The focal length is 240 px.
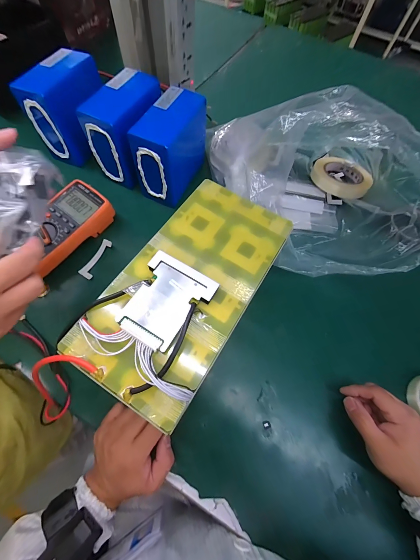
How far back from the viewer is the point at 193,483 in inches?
12.57

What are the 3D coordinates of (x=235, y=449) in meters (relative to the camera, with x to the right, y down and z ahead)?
(0.036, 0.235, 0.338)

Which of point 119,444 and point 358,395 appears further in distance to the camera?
point 358,395

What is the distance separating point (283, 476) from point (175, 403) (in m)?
0.22

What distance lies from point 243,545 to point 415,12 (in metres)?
2.29

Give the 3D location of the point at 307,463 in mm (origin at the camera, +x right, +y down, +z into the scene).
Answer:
(136, 255, 337)

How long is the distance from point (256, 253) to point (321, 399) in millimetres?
256

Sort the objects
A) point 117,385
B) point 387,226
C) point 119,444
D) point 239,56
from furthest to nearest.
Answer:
1. point 239,56
2. point 387,226
3. point 119,444
4. point 117,385

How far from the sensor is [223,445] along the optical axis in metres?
0.34

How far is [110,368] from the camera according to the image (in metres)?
0.24

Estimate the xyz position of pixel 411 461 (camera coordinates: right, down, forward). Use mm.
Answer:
(235, 211, 283)

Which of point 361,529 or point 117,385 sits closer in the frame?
point 117,385

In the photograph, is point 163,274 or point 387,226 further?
point 387,226

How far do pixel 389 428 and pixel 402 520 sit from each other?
115 mm

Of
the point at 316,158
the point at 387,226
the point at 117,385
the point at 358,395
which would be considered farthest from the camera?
the point at 316,158

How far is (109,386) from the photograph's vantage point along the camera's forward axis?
0.756 feet

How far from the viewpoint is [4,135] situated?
0.859 ft

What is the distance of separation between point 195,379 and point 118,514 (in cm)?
37.8

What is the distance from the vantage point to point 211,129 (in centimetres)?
55.9

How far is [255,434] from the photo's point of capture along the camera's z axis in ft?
1.14

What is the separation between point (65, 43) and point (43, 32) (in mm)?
44

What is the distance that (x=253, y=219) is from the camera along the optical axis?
12.66 inches

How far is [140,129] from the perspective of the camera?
38.1 centimetres
